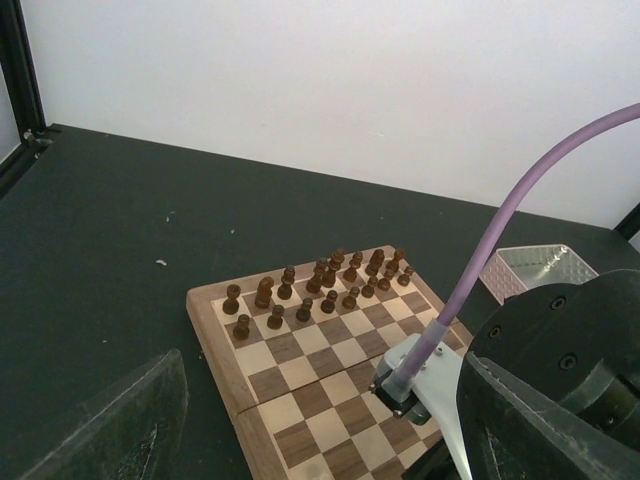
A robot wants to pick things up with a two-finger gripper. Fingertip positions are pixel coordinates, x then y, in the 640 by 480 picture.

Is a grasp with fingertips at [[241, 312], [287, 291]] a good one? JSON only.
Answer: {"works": false, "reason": "blocked"}

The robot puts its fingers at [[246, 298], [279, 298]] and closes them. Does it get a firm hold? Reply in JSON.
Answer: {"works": true}

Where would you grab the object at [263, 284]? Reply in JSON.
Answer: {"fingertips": [[251, 296], [274, 300]]}

